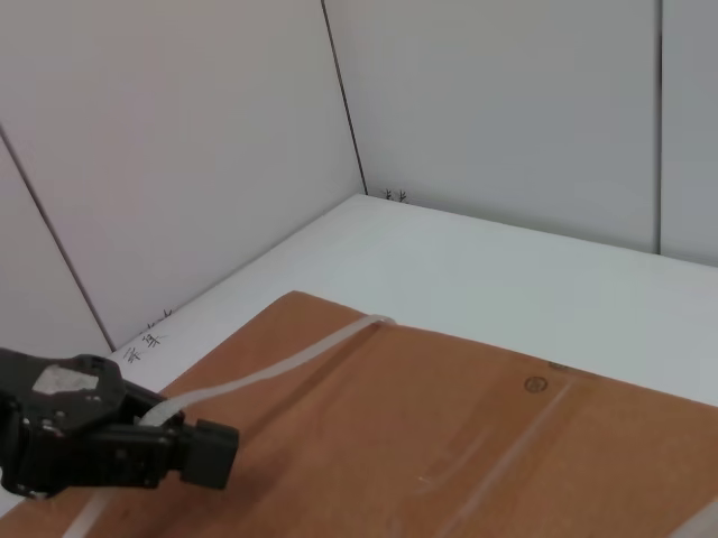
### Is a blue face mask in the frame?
No

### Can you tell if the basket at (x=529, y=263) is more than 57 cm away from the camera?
Not in view

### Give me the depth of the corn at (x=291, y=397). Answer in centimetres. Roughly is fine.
Not in the image

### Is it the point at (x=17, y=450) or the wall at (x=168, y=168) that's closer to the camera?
The point at (x=17, y=450)

